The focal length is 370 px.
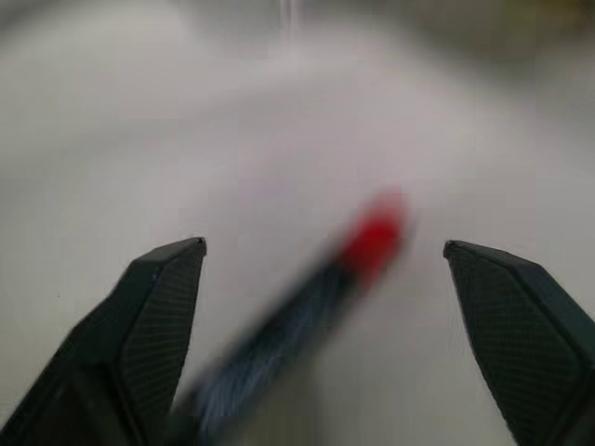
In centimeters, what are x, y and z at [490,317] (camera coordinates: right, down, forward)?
(4.4, 2.1, 8.0)

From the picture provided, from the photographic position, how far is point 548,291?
6.8 cm

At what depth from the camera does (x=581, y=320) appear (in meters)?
0.062

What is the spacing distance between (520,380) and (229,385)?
0.251ft

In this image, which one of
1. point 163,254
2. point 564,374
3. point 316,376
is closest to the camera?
point 564,374

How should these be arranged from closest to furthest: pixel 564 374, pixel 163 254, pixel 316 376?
pixel 564 374
pixel 163 254
pixel 316 376

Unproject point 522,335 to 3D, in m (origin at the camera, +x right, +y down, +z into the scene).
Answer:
(0.044, 0.022, 0.069)

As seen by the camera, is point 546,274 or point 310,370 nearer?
point 546,274

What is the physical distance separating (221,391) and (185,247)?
0.160ft

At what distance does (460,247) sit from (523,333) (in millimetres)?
30

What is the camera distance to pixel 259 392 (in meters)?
0.112

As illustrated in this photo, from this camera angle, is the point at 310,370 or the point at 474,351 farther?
the point at 310,370

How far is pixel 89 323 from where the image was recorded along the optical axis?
0.061m

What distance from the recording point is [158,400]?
2.68 inches

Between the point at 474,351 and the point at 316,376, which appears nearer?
the point at 474,351

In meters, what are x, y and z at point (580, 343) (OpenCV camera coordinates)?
(0.046, 0.019, 0.058)

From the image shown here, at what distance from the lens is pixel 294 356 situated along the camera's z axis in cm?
12.3

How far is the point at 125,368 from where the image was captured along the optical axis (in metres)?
0.058

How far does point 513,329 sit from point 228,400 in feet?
0.257

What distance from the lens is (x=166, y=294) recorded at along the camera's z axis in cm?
7.4

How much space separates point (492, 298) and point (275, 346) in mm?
67

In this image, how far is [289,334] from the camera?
0.398 feet
